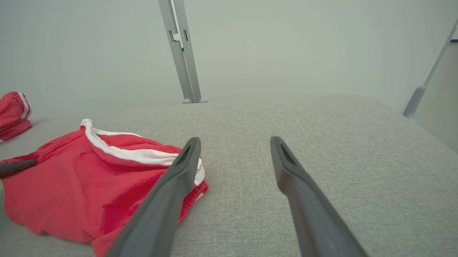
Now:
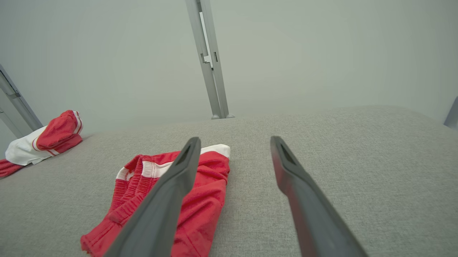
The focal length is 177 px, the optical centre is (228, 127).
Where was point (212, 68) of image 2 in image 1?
[182, 48]
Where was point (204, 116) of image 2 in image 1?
[175, 100]
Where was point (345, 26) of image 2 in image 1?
[320, 11]
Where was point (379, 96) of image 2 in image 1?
[347, 85]
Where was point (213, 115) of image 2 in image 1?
[185, 99]
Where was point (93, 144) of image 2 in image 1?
[43, 130]
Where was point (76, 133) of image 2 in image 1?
[24, 118]
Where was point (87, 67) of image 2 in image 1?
[38, 41]
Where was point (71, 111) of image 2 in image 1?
[15, 93]
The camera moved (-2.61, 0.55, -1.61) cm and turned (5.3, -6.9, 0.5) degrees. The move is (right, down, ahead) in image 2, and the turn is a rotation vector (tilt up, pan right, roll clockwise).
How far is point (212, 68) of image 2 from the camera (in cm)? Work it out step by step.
Match in image 1: (182, 48)
Lens distortion: small
Corrected for the turn = (182, 48) rotated by (-5.3, 6.9, -0.5) degrees = (205, 69)
Disparity in x = 205 - 212 = -7 px, too small to triangulate
Depth by eye ~ 69.8 cm
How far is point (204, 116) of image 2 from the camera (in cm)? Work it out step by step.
Match in image 1: (175, 100)
Lens distortion: small
Corrected for the turn = (175, 100) rotated by (-5.3, 6.9, -0.5) degrees = (198, 117)
Disparity in x = 198 - 204 = -6 px, too small to triangulate
Depth by eye ~ 81.0 cm
